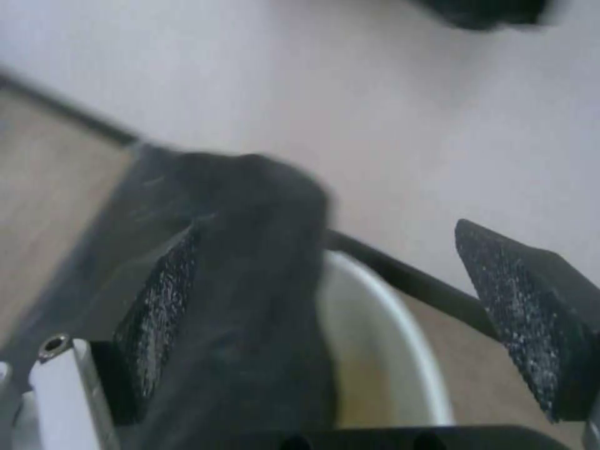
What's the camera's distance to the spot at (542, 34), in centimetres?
31.5 centimetres
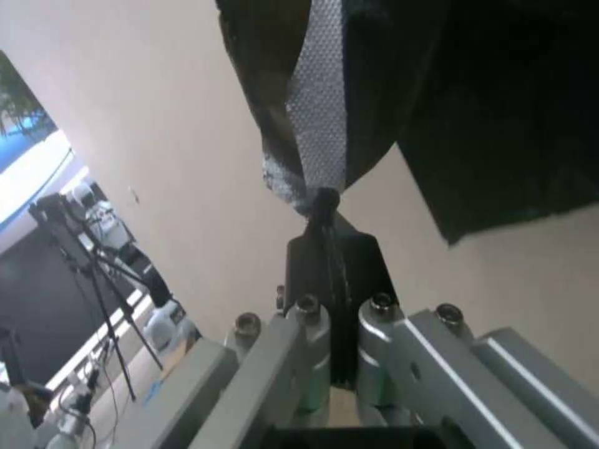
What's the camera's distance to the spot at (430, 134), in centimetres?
31.1 centimetres
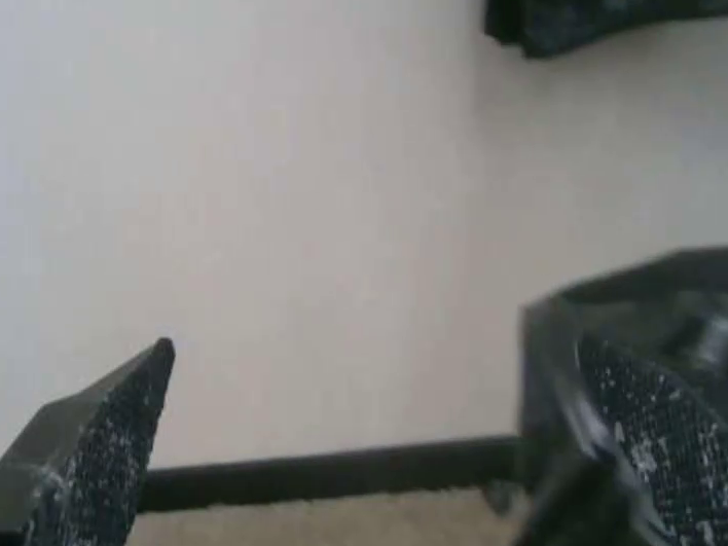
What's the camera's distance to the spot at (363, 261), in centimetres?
56.2 centimetres
